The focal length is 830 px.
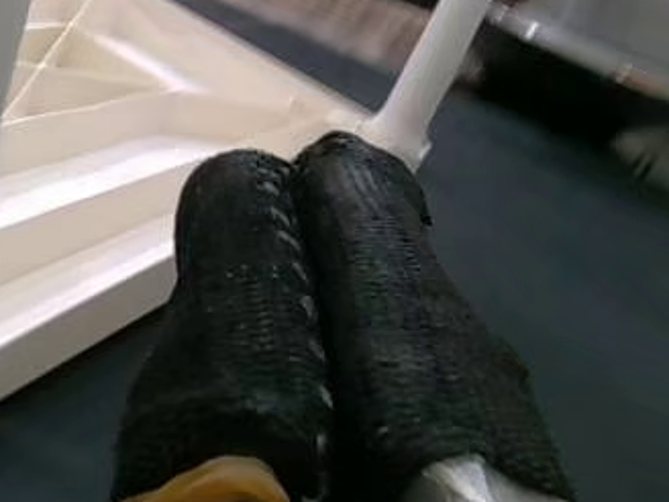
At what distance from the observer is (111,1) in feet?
2.05

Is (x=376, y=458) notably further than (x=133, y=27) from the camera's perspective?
No

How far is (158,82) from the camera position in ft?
1.73

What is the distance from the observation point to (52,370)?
0.30 m

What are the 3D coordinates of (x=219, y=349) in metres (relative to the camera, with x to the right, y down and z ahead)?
(-0.009, 0.007, 0.062)

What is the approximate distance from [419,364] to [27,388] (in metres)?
0.25

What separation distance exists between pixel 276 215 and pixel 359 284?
11 millimetres

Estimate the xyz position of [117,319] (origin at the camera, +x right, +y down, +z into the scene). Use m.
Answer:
(-0.085, 0.027, 0.321)

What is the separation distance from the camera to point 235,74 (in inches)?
23.91

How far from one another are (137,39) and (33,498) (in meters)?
0.45

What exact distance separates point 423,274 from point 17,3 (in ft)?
0.41

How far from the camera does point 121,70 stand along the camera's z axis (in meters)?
0.54

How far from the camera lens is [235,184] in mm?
80

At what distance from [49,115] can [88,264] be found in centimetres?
10.3

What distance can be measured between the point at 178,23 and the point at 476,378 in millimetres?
623

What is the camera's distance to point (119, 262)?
0.36m

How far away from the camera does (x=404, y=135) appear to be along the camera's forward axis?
60.0 cm

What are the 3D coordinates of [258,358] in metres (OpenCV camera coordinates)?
(-0.006, 0.008, 0.062)

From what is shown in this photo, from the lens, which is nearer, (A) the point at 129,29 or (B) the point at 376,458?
(B) the point at 376,458

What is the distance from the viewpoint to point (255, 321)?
6.4 cm
